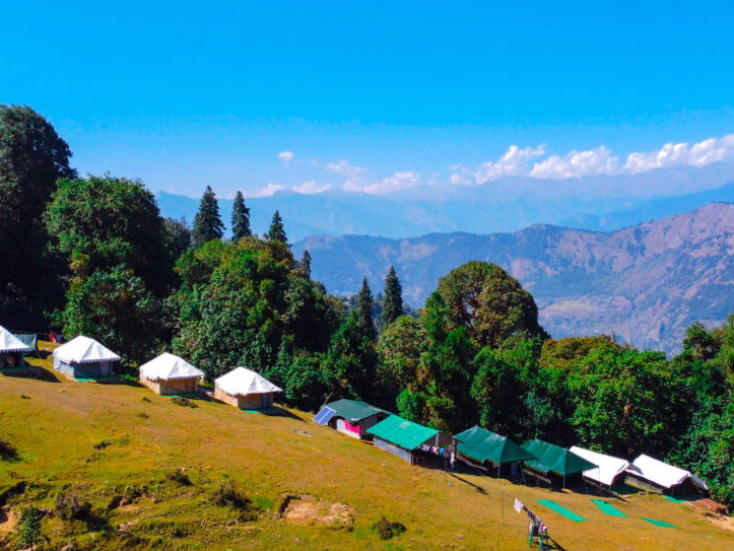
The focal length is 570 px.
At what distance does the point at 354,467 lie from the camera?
3276 centimetres

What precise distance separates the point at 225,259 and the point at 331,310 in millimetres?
13329

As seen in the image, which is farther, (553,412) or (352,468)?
(553,412)

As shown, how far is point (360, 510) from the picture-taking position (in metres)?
26.5

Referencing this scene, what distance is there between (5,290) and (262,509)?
162 feet

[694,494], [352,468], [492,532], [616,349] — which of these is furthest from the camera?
[616,349]

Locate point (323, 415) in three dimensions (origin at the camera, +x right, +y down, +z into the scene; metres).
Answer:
(-3.41, 10.73, 44.14)

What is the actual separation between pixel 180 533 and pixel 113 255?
39.1 metres

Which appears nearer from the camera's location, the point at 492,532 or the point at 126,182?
the point at 492,532

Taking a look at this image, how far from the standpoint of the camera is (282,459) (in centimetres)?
3079

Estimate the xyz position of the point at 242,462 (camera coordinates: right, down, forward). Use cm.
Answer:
(-633, 939, 2890)

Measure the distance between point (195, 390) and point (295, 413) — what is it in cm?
802

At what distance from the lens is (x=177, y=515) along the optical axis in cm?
2277

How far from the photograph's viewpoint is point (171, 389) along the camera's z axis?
4202 centimetres

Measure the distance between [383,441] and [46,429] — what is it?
2145 centimetres

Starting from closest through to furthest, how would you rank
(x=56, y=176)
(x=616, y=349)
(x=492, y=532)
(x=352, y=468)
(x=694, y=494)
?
(x=492, y=532)
(x=352, y=468)
(x=694, y=494)
(x=616, y=349)
(x=56, y=176)

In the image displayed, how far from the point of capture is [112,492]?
76.1 ft

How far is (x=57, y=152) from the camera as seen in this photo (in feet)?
215

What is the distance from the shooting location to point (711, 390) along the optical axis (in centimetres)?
5578

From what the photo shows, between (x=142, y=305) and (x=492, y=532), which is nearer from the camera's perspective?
(x=492, y=532)

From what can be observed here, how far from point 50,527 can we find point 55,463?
14.9ft

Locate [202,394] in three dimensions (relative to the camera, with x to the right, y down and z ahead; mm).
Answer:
(-12751, 9150, 43913)

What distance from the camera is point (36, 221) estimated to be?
6220cm
